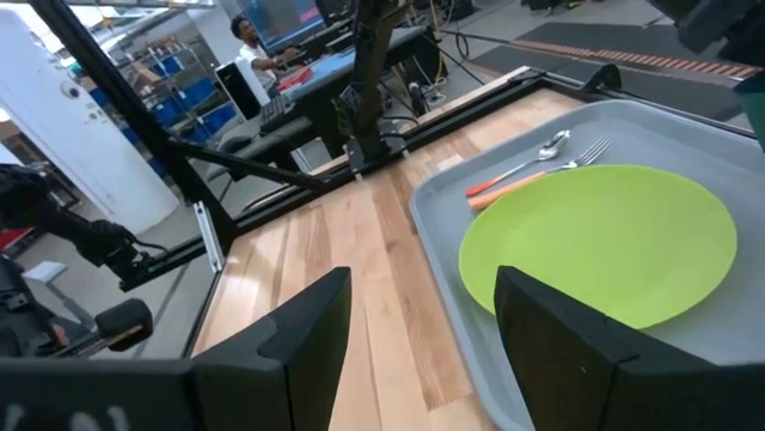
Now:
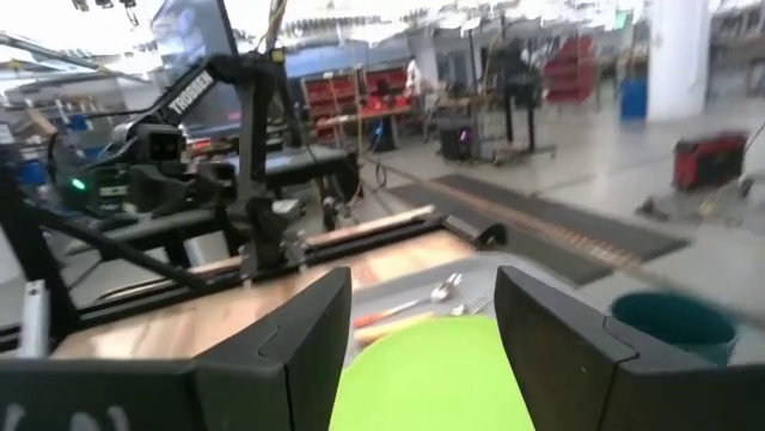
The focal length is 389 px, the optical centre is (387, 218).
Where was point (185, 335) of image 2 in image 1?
[320, 228]
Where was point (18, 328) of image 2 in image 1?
[197, 240]
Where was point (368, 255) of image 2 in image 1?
[467, 129]
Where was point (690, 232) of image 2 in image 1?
out of view
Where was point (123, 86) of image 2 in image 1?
[195, 17]
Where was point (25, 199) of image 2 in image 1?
[169, 137]
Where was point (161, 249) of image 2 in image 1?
[274, 164]
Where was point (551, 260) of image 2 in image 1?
[677, 100]
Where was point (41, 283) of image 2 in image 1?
[201, 203]
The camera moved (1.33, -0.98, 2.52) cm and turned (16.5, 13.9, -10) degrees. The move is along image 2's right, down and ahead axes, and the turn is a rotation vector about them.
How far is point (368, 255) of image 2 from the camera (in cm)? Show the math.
In image 1: (467, 129)
Lens distortion: small
Without the rotation = (467, 129) rotated by (-16.5, -13.9, 10) degrees = (375, 250)
Disparity in x = 375 − 368 = 7 px, too small to triangulate
Depth ≈ 83.6 cm
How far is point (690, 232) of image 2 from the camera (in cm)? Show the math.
In image 1: out of view, so can't triangulate
Depth ≈ 287.3 cm
